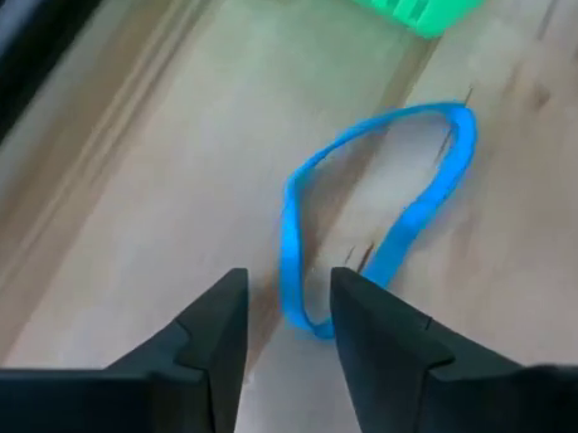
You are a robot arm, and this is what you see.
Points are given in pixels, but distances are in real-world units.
1. How far would I have to move to get from the point at (321, 385) to the point at (291, 39) in a straight line?
The distance is about 9.9 cm.
2. How far from the camera would you say the point at (306, 40) is?
Around 12.3 cm.
3. The point at (321, 385) — depth?
That's 10.8 cm.
4. Camera distance of the point at (291, 39)?
Roughly 12.3 cm.
5. Depth estimate for the point at (321, 134), please.
It's roughly 11.9 cm from the lens.
